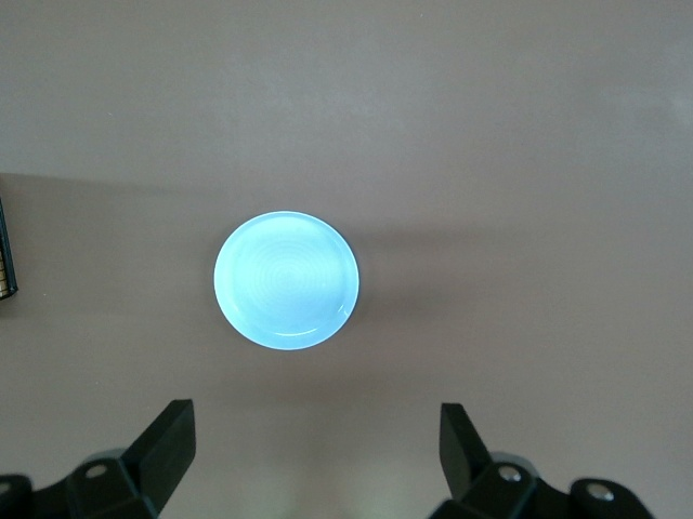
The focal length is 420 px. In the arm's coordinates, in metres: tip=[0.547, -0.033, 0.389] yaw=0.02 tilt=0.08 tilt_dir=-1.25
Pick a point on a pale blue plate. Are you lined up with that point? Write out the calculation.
Pale blue plate: pixel (285, 269)
Where the gripper would land: (330, 248)
Error right in the image ≈ -0.060 m
Error up in the image ≈ -0.027 m
Image right, in the arm's axes = (cos(yaw), sin(yaw)) = (cos(0.02), sin(0.02)) = (1.000, 0.020)
Image up, in the arm's axes = (-sin(yaw), cos(yaw)) = (-0.020, 1.000)
Move = error right × image right + error up × image up = -0.060 × (1.000, 0.020) + (-0.027) × (-0.020, 1.000) = (-0.059, -0.028) m
Goal = tip + move = (0.547, -0.033) + (-0.059, -0.028) = (0.488, -0.061) m
Distance to move = √((-0.059)² + (-0.028)²) = 0.065 m
Lined up (within 0.02 m)? 0.065 ≥ 0.02, so no
